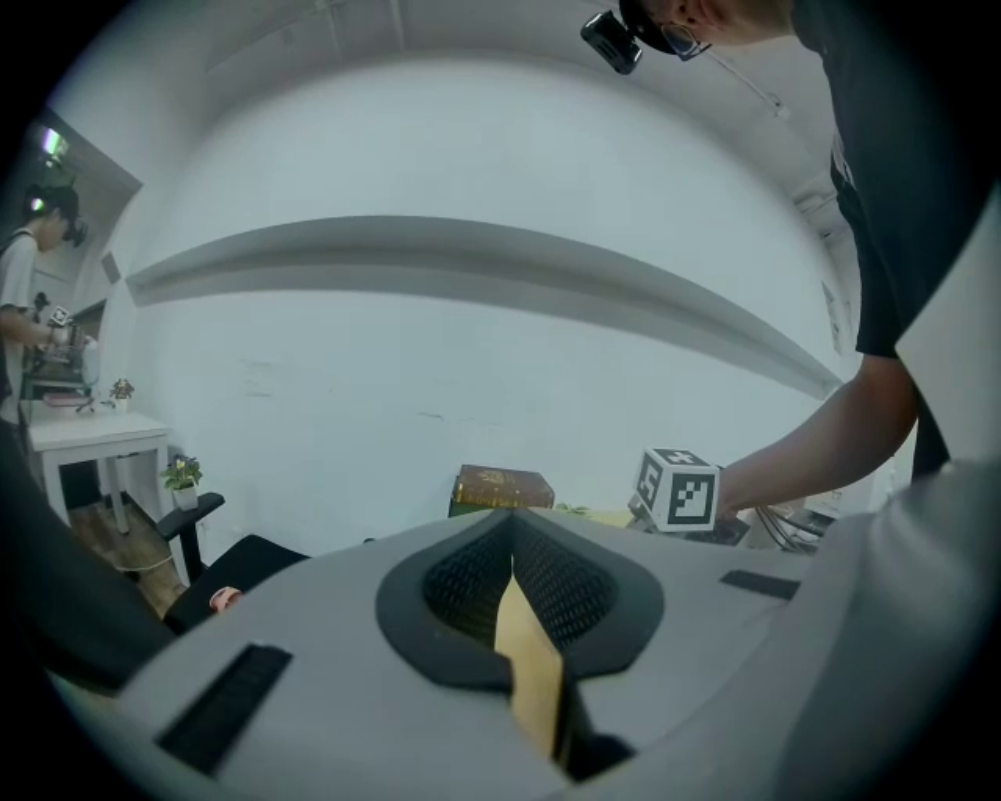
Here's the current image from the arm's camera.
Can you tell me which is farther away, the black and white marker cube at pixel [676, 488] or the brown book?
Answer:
The brown book, it's more distant.
